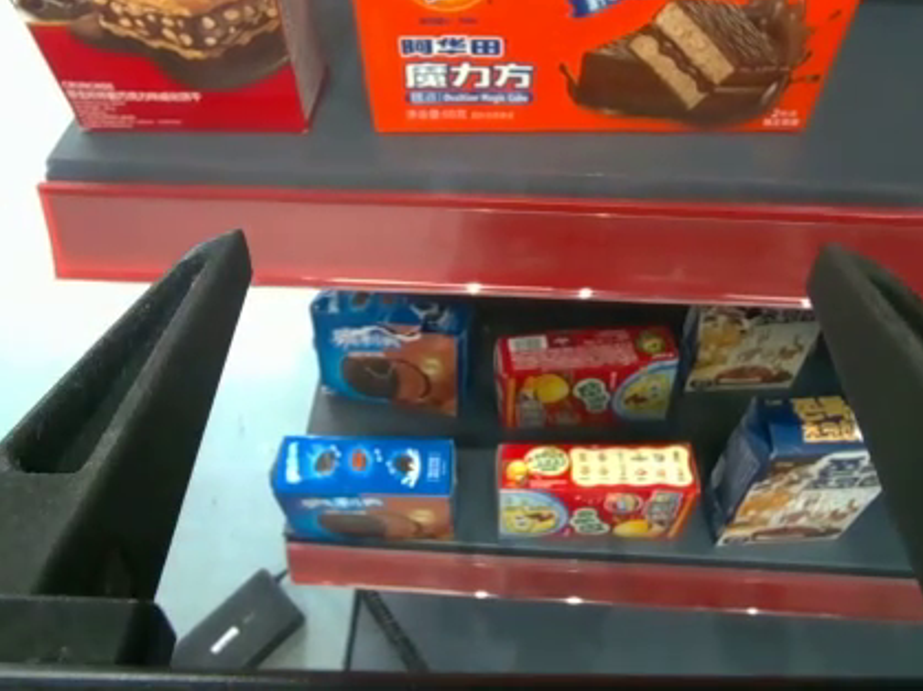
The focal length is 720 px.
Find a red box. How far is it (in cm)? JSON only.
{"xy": [582, 491], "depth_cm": 51.9}
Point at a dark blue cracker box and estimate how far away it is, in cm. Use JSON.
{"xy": [362, 485], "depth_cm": 51.9}
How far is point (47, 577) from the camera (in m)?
0.069
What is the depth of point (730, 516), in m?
0.530
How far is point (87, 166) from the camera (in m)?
0.271
